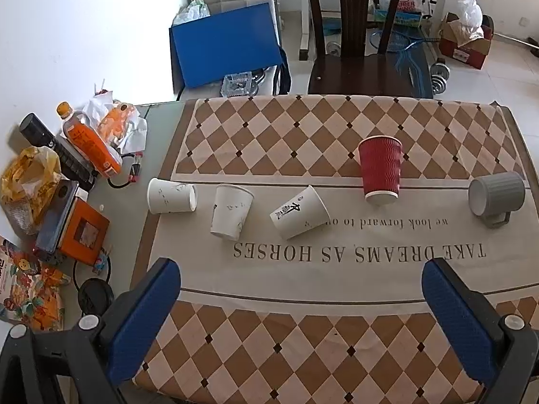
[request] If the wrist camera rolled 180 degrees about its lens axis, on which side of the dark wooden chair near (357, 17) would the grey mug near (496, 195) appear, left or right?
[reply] left
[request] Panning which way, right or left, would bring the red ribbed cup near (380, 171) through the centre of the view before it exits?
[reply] right
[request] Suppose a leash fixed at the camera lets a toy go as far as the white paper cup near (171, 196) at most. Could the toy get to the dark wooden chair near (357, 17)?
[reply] no
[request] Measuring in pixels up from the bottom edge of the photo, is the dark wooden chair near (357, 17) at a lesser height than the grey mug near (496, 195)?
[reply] no
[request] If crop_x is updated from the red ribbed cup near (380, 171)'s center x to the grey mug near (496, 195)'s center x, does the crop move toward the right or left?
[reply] right
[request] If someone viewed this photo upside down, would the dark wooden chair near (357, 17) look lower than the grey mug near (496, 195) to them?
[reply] yes
